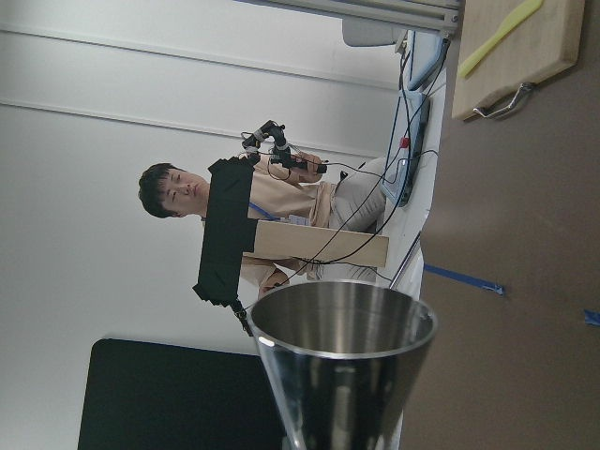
### How far are pixel (338, 237) and pixel (353, 129) from each other?
(A) 1.5 m (B) 2.5 m
A

### Guess how far pixel (277, 238) is from the lens.
(A) 2.1 m (B) 1.3 m
B

### From where the camera is, is pixel (129, 226) the more distant one compared to pixel (338, 237)?
(A) No (B) Yes
B

### Find the distance between pixel (288, 40) and the camera.
(A) 2.6 m (B) 4.0 m
A

### How far into the scene is pixel (98, 408), counting from the camera?
(A) 3.6 m (B) 2.4 m
B

### Distance, pixel (288, 40) to pixel (241, 415)?
(A) 1.0 m (B) 4.7 m (C) 0.5 m (D) 2.2 m
D

### how far away is pixel (129, 226) from pixel (277, 238)
(A) 0.4 m (B) 1.5 m (C) 0.2 m (D) 0.8 m
B

### How far does pixel (353, 129) lie from the point of view of this shot?
(A) 11.8 m (B) 5.6 m (C) 2.6 m
C

